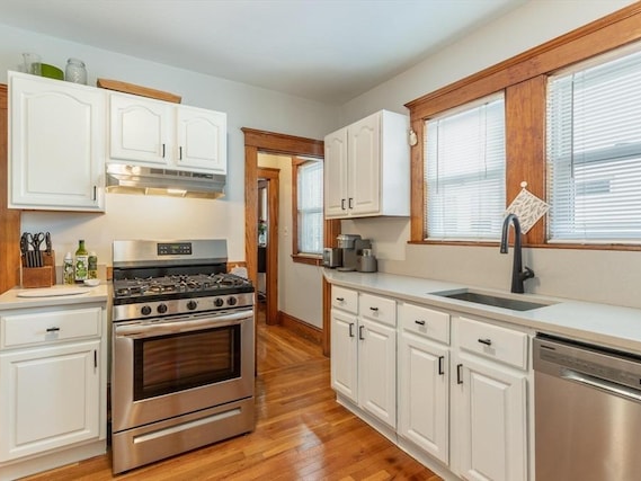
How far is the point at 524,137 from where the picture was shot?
7.01 ft

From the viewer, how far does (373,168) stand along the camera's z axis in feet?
9.11

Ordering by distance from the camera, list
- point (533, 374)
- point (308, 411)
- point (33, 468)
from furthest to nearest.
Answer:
point (308, 411) → point (33, 468) → point (533, 374)

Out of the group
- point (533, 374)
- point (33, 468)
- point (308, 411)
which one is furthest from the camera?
point (308, 411)

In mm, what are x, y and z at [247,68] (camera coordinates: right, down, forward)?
(-596, -1394, 2831)

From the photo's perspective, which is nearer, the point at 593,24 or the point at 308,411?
the point at 593,24

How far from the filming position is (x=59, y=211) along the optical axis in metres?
2.22

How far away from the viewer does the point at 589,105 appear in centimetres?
192

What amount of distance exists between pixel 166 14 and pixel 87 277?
68.8 inches

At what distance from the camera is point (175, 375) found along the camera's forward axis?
202 cm

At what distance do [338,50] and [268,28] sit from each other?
1.81 ft

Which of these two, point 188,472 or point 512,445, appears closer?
point 512,445

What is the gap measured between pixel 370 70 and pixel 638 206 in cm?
204

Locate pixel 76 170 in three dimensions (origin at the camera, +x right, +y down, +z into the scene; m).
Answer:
(-1.52, -0.43, 2.13)

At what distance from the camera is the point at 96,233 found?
2.46 m

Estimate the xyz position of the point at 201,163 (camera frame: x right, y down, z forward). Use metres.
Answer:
(-0.87, -0.56, 2.53)

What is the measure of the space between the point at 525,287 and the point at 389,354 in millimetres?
888

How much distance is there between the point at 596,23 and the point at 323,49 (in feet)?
5.17

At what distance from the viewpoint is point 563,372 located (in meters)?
1.35

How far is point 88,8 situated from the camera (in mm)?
2046

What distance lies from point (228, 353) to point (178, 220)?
1.19 m

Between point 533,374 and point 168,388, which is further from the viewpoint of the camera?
point 168,388

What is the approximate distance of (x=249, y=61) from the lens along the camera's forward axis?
2.73 m
